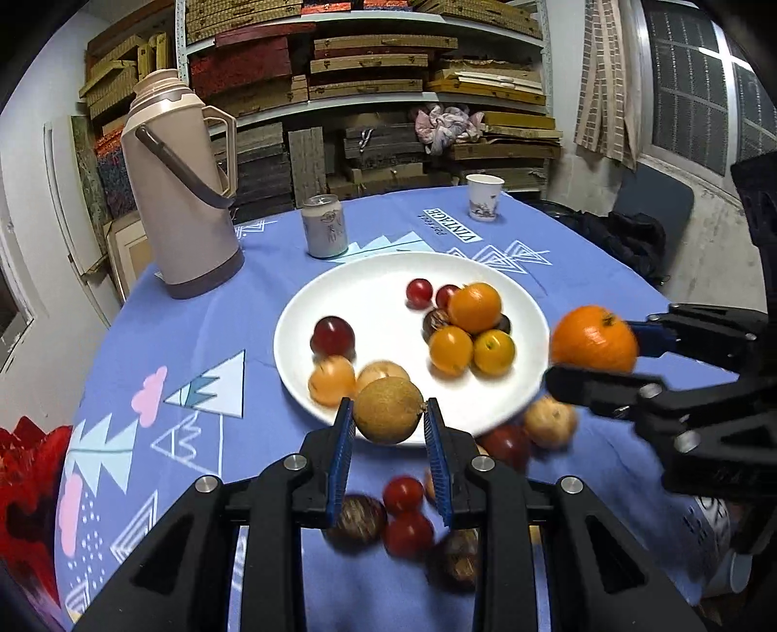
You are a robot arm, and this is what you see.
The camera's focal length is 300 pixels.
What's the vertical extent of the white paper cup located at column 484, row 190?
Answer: 78 mm
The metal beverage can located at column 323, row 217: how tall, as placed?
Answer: 86 mm
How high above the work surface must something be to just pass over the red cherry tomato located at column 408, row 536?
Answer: 27 mm
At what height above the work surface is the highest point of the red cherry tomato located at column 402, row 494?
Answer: 24 mm
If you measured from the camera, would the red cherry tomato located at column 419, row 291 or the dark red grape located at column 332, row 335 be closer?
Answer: The dark red grape
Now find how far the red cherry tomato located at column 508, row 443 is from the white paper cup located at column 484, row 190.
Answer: 476 mm
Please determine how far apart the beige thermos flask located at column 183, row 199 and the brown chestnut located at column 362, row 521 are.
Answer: 447 mm
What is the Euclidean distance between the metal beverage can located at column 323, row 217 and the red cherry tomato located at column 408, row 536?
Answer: 403 mm
